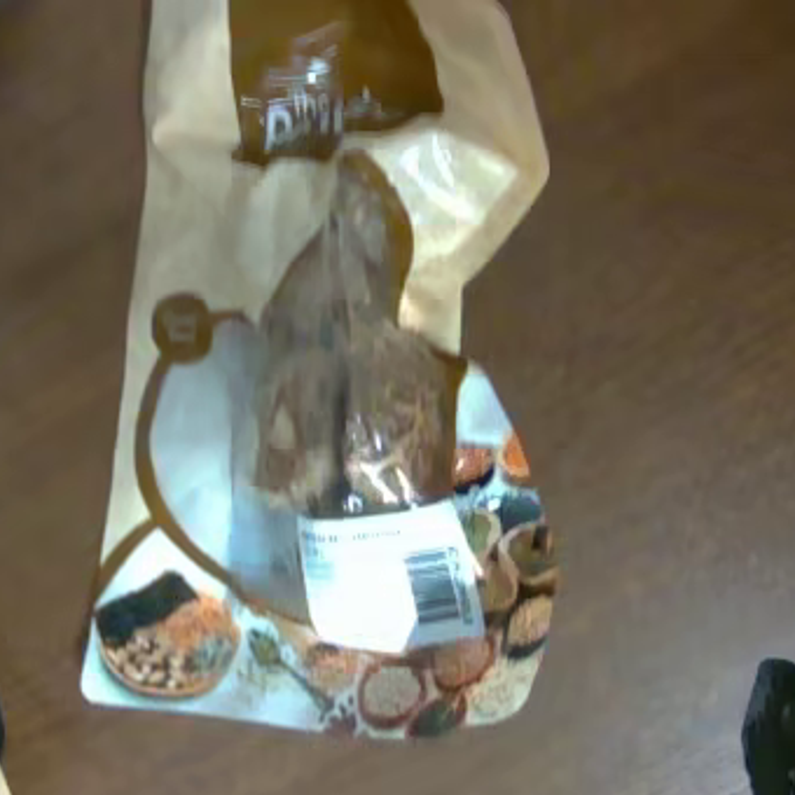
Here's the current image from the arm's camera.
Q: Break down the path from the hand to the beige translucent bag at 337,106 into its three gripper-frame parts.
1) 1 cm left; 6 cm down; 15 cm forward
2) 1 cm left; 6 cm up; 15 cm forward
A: 2
